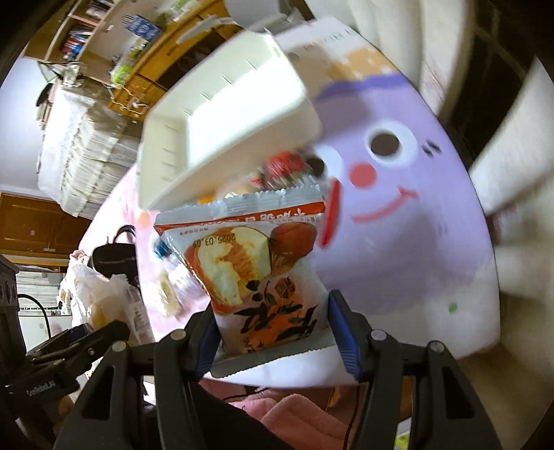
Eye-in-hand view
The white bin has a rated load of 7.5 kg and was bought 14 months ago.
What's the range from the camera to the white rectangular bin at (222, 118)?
About 34.4 cm.
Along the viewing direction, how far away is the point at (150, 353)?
About 6.5 cm.
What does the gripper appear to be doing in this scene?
It seems to be picking up a snack packet, perhaps to put it in the white bin.
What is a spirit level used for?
It is used to check whether a surface is perfectly horizontal or vertical.
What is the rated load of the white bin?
The white bin's rated load is 7.5 kg.
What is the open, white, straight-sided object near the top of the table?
It is an empty-looking white rectangular bin.
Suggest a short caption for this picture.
Gripper holding a snack bag above a cluttered table
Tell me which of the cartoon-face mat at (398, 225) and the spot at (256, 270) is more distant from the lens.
The cartoon-face mat.
